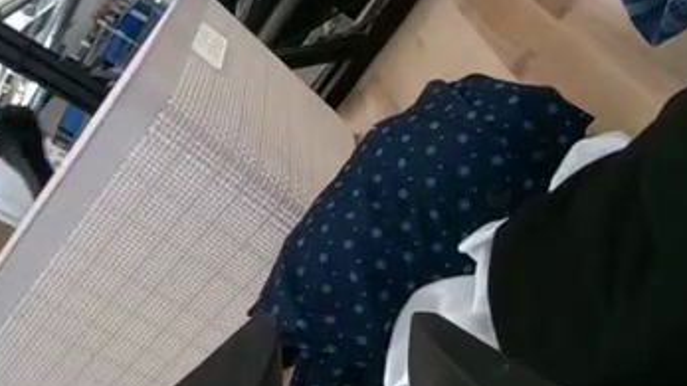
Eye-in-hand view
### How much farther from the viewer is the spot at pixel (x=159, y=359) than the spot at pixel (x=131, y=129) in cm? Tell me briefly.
Approximately 10.6 centimeters.

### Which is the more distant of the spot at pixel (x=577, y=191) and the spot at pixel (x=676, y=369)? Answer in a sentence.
The spot at pixel (x=577, y=191) is further away.

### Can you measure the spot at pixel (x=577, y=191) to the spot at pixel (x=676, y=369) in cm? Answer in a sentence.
It's about 8.3 centimeters.

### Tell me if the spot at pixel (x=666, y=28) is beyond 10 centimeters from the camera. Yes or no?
yes

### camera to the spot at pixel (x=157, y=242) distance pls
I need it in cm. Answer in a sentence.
It's about 41.0 centimeters away.

